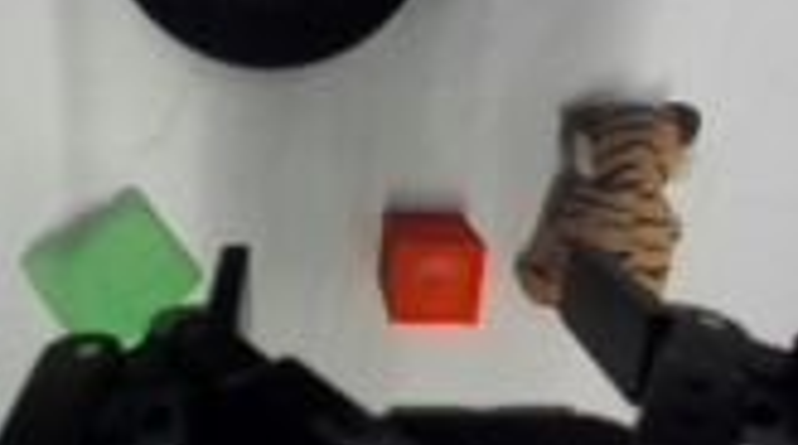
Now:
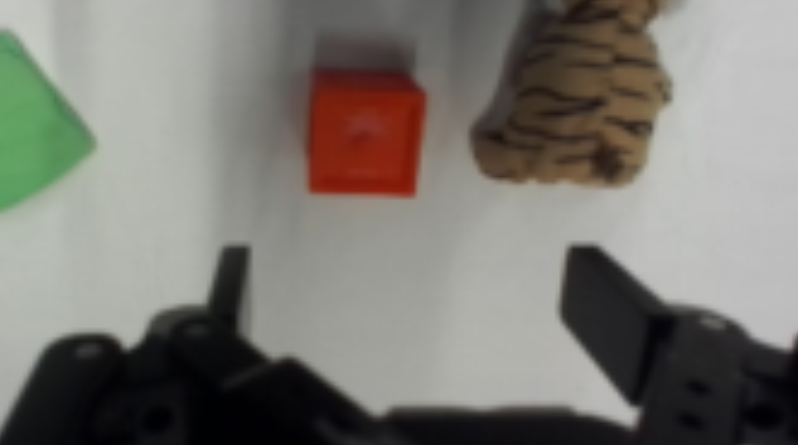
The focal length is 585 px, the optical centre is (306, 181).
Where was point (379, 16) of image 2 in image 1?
[439, 173]
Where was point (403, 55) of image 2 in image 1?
[459, 202]
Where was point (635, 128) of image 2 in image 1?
[656, 273]
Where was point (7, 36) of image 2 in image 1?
[135, 193]
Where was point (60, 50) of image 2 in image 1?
[177, 203]
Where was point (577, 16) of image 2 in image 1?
[605, 183]
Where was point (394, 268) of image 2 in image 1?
[451, 374]
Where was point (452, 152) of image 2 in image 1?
[503, 282]
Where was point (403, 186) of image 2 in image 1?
[467, 316]
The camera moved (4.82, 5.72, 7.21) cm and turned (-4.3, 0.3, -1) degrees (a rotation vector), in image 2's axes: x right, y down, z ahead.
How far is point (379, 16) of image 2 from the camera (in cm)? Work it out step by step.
Same point in image 1: (439, 173)
Lens distortion: small
Without the rotation = (439, 173) rotated by (4.3, -0.3, 1) degrees = (437, 131)
Disparity in y = 131 - 16 = 115 px
Pixels from centre = 131 - 181 = -50 px
Depth = (focal length × move down - pixels from centre × move ahead) / disparity = (585 × 5.72 - (-50) × 7.21) / 115 = (3346.2 - (-360.5)) / 115 = 3706.7 / 115 = 32.2 cm
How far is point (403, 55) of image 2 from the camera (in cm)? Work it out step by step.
Same point in image 1: (459, 202)
Lens distortion: small
Without the rotation = (459, 202) rotated by (4.3, -0.3, 1) degrees = (456, 161)
Disparity in y = 161 - 55 = 106 px
Pixels from centre = 161 - 181 = -20 px
Depth = (focal length × move down - pixels from centre × move ahead) / disparity = (585 × 5.72 - (-20) × 7.21) / 106 = (3346.2 - (-144.2)) / 106 = 3490.4 / 106 = 32.9 cm
